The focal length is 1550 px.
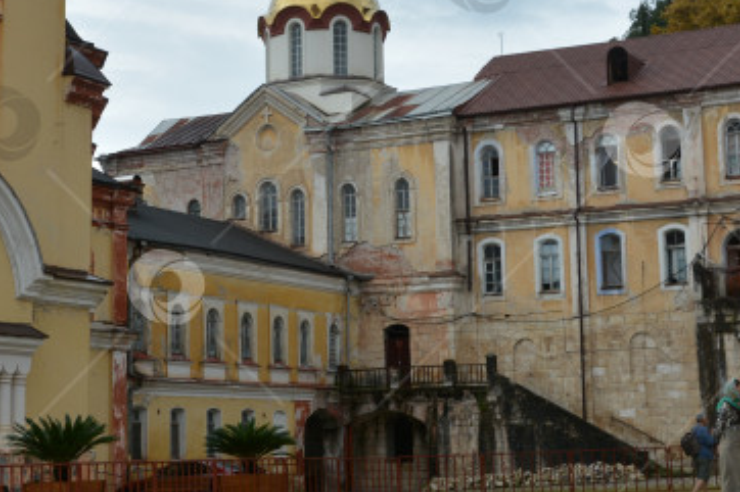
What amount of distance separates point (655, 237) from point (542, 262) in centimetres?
362

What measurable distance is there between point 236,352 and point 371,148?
31.7 ft

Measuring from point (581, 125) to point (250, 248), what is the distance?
432 inches

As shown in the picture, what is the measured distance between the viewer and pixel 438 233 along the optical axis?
49098mm

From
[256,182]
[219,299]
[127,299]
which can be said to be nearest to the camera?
[127,299]

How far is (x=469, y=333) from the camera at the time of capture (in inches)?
1942

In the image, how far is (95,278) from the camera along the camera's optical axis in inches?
1029

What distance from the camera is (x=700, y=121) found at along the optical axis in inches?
1839

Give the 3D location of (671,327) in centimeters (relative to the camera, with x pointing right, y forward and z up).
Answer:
(883, 4618, -238)

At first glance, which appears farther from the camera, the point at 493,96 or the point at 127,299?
the point at 493,96

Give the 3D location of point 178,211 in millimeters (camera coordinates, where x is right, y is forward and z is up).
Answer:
(-6529, 52572, 1183)

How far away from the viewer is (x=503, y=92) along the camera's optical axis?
50193 millimetres

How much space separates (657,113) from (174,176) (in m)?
17.1

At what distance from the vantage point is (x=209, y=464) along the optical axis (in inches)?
969

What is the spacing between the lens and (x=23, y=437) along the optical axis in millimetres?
21237

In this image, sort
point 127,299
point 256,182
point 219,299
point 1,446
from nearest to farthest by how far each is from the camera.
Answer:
point 1,446
point 127,299
point 219,299
point 256,182

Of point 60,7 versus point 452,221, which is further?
point 452,221

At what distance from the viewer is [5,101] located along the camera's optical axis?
24.5m

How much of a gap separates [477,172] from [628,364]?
7.82 m

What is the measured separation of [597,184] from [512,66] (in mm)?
6352

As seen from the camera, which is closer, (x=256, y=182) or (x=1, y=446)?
(x=1, y=446)

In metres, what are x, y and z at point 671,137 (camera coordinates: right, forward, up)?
(9.11, 47.30, 3.30)

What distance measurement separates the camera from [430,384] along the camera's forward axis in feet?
154
